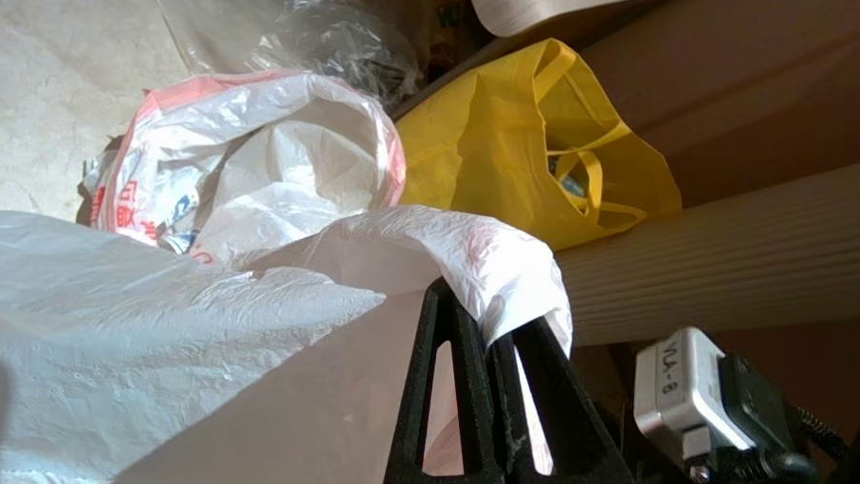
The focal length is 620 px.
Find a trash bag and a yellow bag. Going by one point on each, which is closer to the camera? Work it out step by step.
Trash bag: pixel (337, 22), depth ~ 80.7 cm
Yellow bag: pixel (521, 121), depth ~ 61.3 cm
Comparison: 61.3 < 80.7
Closer to the camera: yellow bag
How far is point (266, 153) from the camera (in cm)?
61.0
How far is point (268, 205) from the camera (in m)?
0.641
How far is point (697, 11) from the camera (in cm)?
80.2
